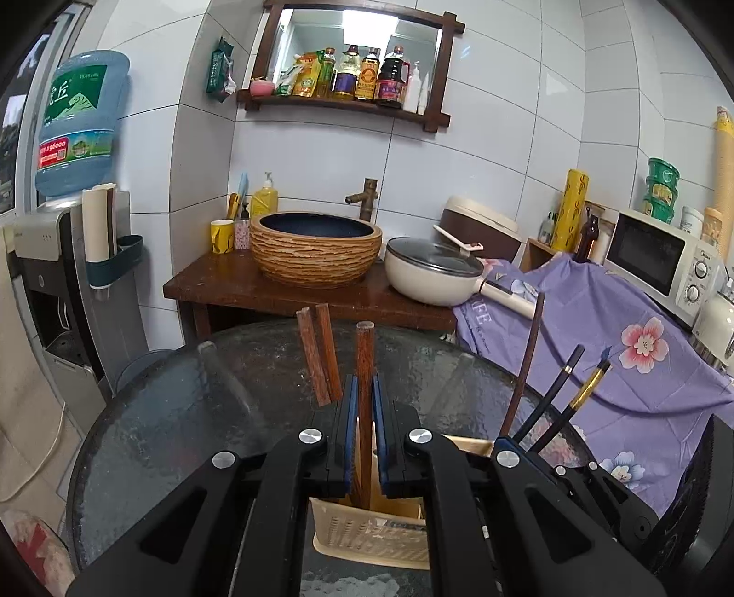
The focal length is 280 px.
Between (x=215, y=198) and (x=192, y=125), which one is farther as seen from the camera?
(x=215, y=198)

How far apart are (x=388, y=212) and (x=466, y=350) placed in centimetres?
65.1

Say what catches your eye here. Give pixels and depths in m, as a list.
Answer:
- brown chopstick [365, 368]: 0.119 m

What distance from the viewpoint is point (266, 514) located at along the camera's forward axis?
46mm

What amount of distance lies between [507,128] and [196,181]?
115.8 centimetres

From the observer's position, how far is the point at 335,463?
0.071 metres

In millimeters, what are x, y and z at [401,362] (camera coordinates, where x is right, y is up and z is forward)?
(65, -119, 513)

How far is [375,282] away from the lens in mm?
825

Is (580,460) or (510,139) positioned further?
(510,139)

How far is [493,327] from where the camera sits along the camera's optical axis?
703 millimetres

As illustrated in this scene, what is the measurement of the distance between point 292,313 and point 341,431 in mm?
604

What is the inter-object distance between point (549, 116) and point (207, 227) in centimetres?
146.3

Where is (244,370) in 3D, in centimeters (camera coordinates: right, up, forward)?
(-19.9, -11.5, 41.8)

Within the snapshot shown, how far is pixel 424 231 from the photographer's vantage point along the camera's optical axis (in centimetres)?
108.0

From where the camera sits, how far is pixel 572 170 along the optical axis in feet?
2.732

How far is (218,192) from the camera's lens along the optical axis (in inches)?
34.03

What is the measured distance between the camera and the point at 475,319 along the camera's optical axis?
0.723 m

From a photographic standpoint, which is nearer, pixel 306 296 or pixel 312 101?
pixel 306 296
